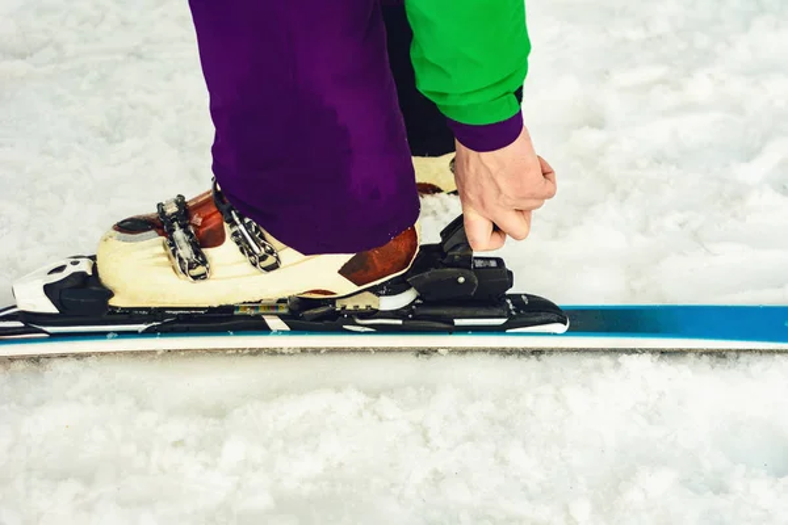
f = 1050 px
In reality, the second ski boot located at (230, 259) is thirteen centimetres wide.
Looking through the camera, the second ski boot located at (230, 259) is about one hundred fourteen centimetres away.
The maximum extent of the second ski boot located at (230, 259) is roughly thirty-four centimetres.
